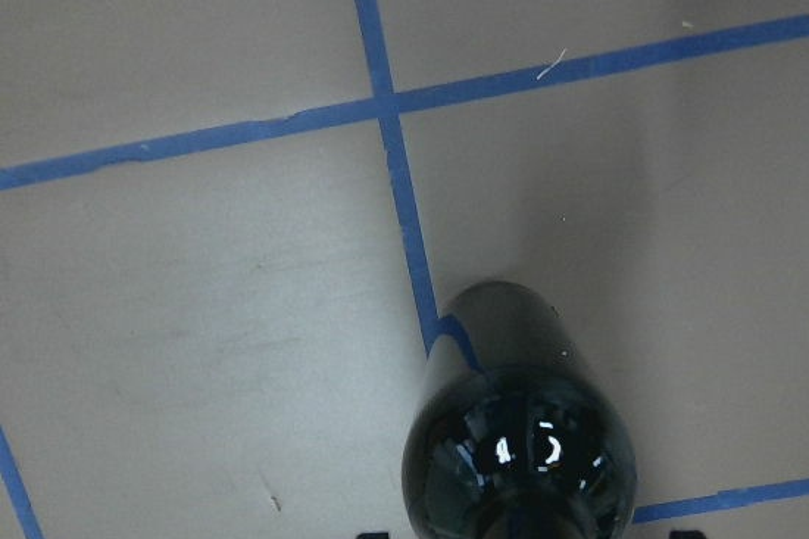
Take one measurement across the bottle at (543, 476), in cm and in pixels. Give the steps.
True size: about 6.9 cm
Opposite edges: (403, 476), (634, 476)
Size in the image = 634 - 403 = 231 px
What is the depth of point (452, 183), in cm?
33.3
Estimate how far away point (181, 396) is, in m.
0.36
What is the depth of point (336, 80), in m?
0.32
